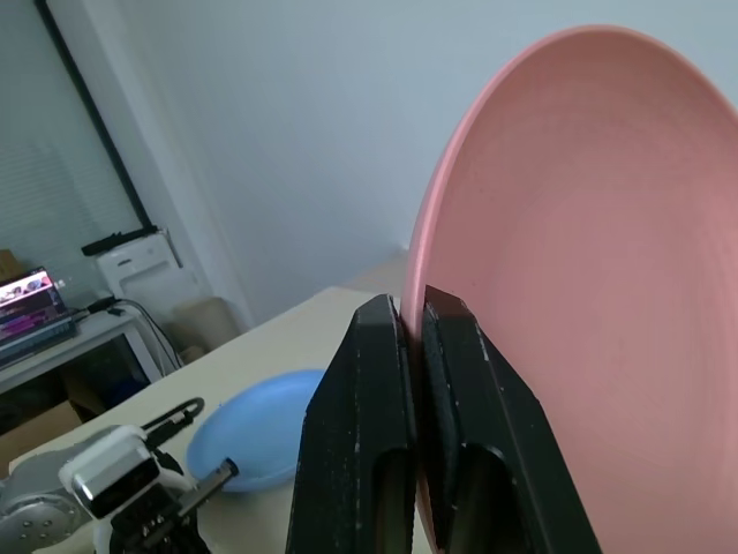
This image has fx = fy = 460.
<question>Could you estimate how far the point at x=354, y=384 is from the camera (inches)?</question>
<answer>2.6 inches</answer>
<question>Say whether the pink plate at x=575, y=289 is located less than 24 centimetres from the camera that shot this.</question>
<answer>yes</answer>
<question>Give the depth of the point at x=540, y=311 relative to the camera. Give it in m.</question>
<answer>0.128 metres</answer>
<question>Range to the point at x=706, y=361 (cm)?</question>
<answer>15.6 centimetres</answer>
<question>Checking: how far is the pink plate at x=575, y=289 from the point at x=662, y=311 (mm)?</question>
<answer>43 millimetres</answer>
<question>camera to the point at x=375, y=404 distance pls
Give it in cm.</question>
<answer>6.3 centimetres</answer>
